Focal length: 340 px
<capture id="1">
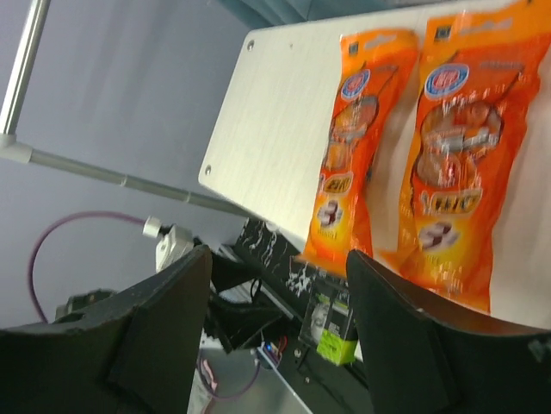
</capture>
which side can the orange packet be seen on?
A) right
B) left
A)
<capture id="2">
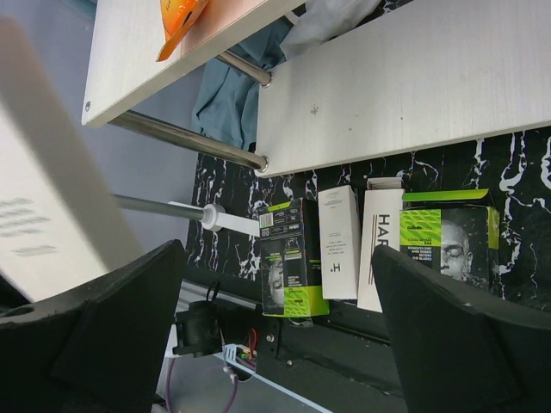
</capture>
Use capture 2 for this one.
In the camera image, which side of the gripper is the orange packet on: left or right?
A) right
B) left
B)
